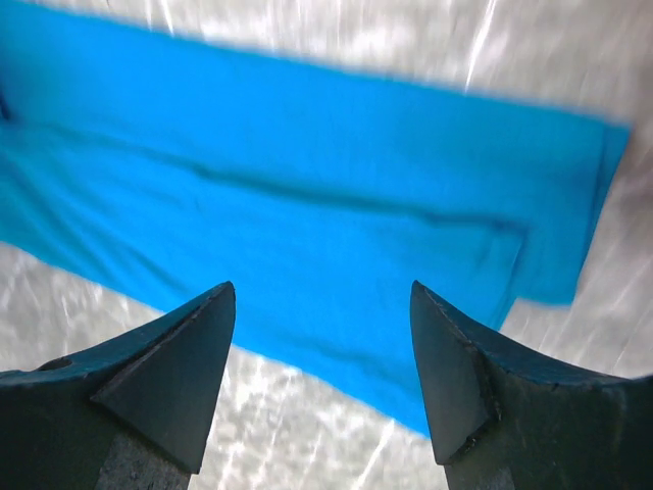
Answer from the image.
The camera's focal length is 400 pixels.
Along the camera's viewing axis, the point at (164, 177) is 0.279m out.
Measured from the camera, the closer of the point at (243, 320) and the point at (22, 358) is the point at (243, 320).
Between the point at (593, 147) and the point at (227, 223), the lens is nearest to the point at (593, 147).
Measured from the camera, the point at (225, 393) is 0.322m away.
In camera coordinates, the point at (525, 155) has a depth of 0.205m.
The actual distance between the point at (227, 223) and the point at (243, 320) is close to 0.073m.
The direct distance between the point at (164, 177) and the point at (225, 393) works out to 0.175m.
